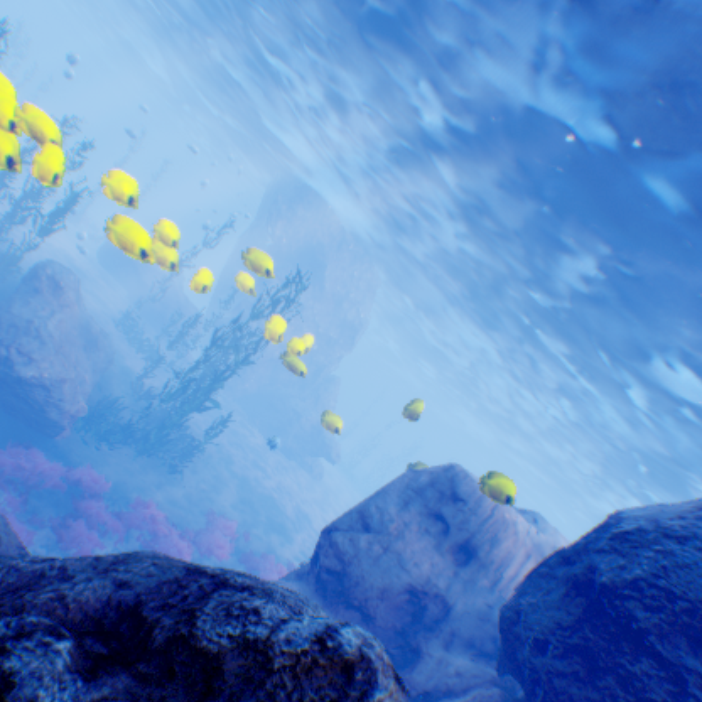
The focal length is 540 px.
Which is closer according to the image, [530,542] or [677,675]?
[677,675]

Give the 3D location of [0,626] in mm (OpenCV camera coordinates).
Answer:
(-1492, 1174, 2036)

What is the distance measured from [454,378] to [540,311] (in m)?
26.1

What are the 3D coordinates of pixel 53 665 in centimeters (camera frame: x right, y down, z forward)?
(-117, 124, 189)

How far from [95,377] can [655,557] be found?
57.4 feet

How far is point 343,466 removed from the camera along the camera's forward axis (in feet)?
163

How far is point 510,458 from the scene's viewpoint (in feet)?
187

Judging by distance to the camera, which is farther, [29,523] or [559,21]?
[29,523]

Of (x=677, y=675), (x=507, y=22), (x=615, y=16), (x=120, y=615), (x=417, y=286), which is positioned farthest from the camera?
(x=417, y=286)

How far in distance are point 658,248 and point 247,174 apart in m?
42.3

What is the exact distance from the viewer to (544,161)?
13559 mm

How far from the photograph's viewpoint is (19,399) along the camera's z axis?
1419 centimetres

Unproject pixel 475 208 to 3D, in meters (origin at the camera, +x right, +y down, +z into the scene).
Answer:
(3.80, -4.38, 18.32)

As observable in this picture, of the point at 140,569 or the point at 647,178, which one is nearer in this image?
the point at 140,569

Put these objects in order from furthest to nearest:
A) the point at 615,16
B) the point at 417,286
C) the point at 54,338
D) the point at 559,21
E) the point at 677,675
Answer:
the point at 417,286, the point at 54,338, the point at 559,21, the point at 615,16, the point at 677,675

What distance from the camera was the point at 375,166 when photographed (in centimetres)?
2245

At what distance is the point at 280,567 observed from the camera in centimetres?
1765

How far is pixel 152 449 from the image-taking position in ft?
60.1

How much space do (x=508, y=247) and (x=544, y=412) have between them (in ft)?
51.4

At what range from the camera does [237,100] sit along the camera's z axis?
31.8 metres

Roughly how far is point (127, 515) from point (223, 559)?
395 cm

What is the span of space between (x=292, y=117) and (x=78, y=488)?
19.2m

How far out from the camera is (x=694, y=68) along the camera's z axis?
8992 millimetres
